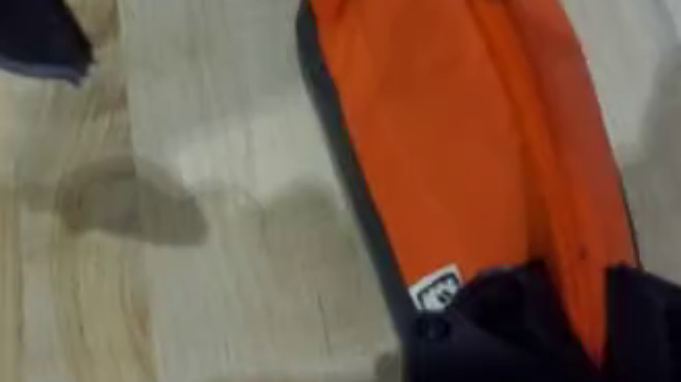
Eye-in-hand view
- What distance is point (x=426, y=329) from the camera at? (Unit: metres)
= 0.160
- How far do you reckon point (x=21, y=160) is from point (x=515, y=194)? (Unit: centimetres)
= 20.1
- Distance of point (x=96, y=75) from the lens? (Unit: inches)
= 12.6
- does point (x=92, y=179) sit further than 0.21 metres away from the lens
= yes
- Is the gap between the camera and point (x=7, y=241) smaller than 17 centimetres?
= no
